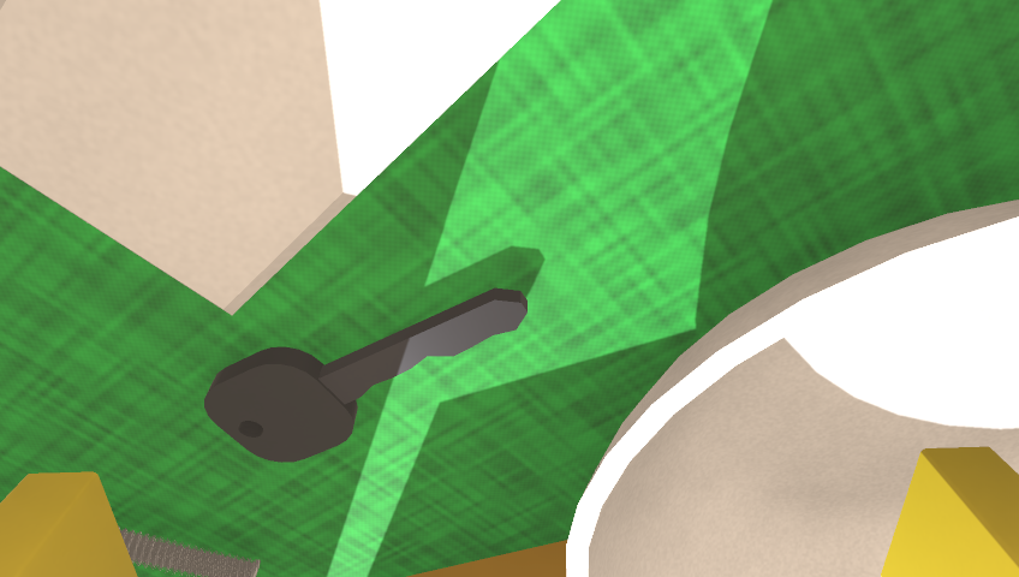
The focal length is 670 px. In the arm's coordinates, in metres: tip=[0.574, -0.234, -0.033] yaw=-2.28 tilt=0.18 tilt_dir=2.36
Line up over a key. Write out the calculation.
Key: pixel (321, 397)
Spot straight below the gripper: (510, 381)
Gap right in the picture ≈ -0.029 m
Gap up in the picture ≈ 0.002 m
Picture right, in the arm's axes = (cos(yaw), sin(yaw)) = (cos(-2.28), sin(-2.28)) = (-0.651, -0.759)
Picture up, in the arm's axes = (-sin(yaw), cos(yaw)) = (0.759, -0.651)
Move = gap right × picture right + gap up × picture up = -0.029 × (-0.651, -0.759) + 0.002 × (0.759, -0.651) = (0.020, 0.021) m
Goal = tip + move = (0.574, -0.234) + (0.020, 0.021) = (0.594, -0.213) m
Length of the move = √(0.020² + 0.021²) = 0.029 m
Lined up already (within 0.02 m)? 0.029 ≥ 0.02, so no
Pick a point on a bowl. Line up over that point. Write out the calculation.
Bowl: pixel (815, 412)
Spot straight below the gripper: (510, 381)
Gap right in the picture ≈ 0.049 m
Gap up in the picture ≈ -0.004 m
Picture right, in the arm's axes = (cos(yaw), sin(yaw)) = (cos(-2.28), sin(-2.28)) = (-0.651, -0.759)
Picture up, in the arm's axes = (-sin(yaw), cos(yaw)) = (0.759, -0.651)
Move = gap right × picture right + gap up × picture up = 0.049 × (-0.651, -0.759) + (-0.004) × (0.759, -0.651) = (-0.035, -0.035) m
Goal = tip + move = (0.574, -0.234) + (-0.035, -0.035) = (0.539, -0.269) m
Length of the move = √((-0.035)² + (-0.035)²) = 0.049 m
Lined up already (within 0.02 m)? 0.049 ≥ 0.02, so no
